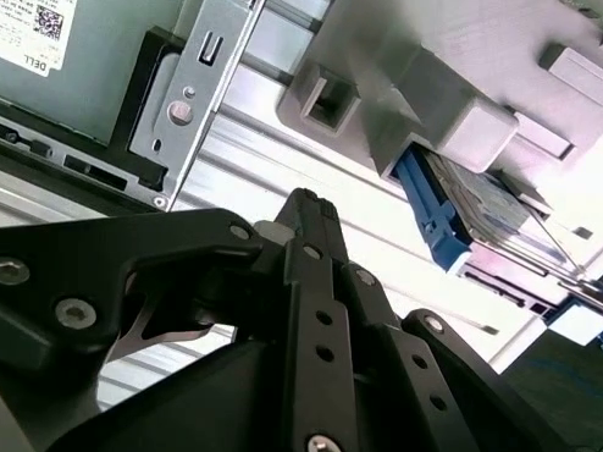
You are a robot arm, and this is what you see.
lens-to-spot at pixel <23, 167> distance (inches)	7.7
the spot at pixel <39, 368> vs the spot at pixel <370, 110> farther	spot at pixel <370, 110>
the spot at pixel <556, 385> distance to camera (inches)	64.8
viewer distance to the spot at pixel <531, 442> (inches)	3.5
